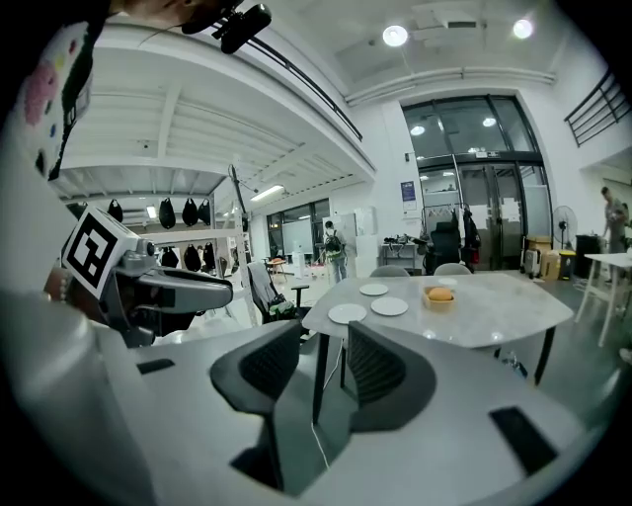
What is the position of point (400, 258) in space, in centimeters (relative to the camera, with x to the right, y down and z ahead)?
(174.8, 21.4, 309.5)

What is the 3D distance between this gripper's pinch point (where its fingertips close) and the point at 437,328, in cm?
51.3

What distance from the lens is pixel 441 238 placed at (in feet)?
6.699

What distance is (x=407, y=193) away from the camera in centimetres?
297.5

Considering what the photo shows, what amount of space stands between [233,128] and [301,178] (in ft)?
6.946

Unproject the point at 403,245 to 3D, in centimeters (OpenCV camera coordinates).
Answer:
(164.6, -6.6, 279.6)

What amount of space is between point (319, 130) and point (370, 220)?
2227 mm

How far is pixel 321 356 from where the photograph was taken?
56.4cm

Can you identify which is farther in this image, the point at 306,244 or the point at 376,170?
the point at 306,244

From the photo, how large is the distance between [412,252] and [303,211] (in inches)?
139.56

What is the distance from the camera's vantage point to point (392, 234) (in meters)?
3.274

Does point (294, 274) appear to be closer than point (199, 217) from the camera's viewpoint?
No

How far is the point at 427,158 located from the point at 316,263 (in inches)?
163.58

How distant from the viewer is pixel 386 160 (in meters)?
3.129

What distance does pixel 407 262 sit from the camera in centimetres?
301.4

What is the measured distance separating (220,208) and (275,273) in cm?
282.2

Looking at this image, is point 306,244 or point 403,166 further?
point 306,244

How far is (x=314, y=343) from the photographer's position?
1.339 meters

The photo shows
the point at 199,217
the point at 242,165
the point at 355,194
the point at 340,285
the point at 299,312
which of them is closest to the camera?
the point at 340,285

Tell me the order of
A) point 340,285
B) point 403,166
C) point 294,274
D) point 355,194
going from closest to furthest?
1. point 340,285
2. point 403,166
3. point 355,194
4. point 294,274

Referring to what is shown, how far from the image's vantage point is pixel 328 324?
518 millimetres

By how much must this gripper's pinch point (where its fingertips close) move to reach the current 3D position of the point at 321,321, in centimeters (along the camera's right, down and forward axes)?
(0.5, 22.8, 43.4)

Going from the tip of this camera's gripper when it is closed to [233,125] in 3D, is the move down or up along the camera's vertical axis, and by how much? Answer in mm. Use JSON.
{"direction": "up", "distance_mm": 1674}

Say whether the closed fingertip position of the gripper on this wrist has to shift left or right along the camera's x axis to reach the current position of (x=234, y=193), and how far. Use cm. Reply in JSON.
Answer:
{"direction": "left", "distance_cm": 58.3}

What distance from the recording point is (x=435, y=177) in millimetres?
2731

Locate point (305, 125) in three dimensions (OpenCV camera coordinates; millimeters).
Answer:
(-189, -1434, 1428)

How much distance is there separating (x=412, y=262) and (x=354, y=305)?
9.726ft
